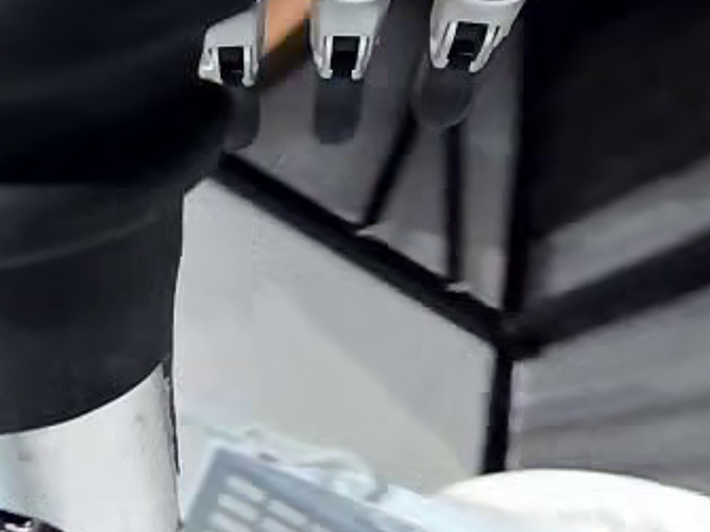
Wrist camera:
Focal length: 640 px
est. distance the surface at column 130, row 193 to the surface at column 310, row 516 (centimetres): 51.6
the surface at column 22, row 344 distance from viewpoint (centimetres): 6.1
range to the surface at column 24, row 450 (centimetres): 6.7
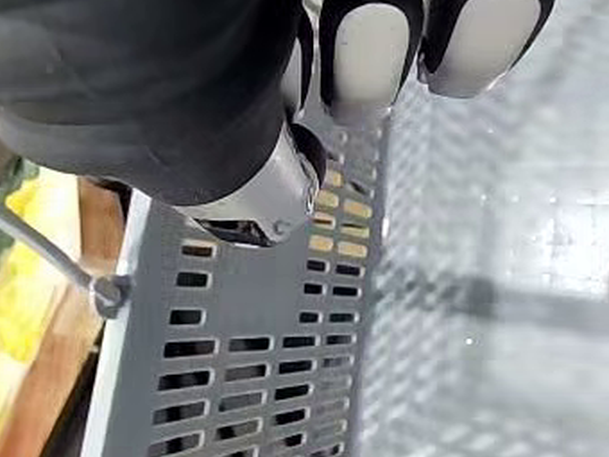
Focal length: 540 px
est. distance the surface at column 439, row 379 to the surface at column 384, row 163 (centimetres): 13.4
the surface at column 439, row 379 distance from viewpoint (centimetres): 33.2
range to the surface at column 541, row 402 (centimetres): 30.2
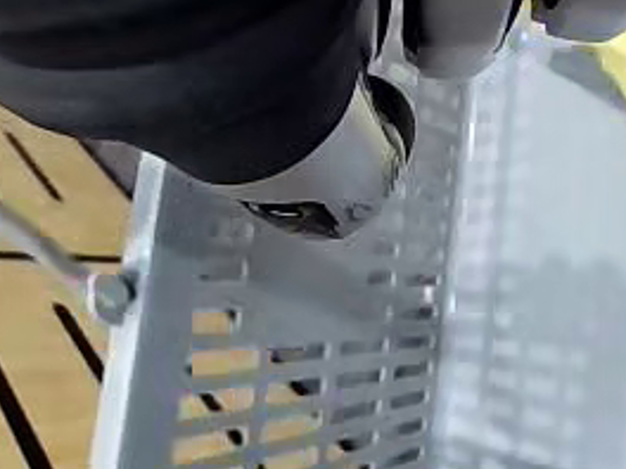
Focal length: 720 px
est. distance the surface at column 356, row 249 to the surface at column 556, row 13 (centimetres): 23.6
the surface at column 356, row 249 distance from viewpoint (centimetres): 33.8
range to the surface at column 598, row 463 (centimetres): 33.1
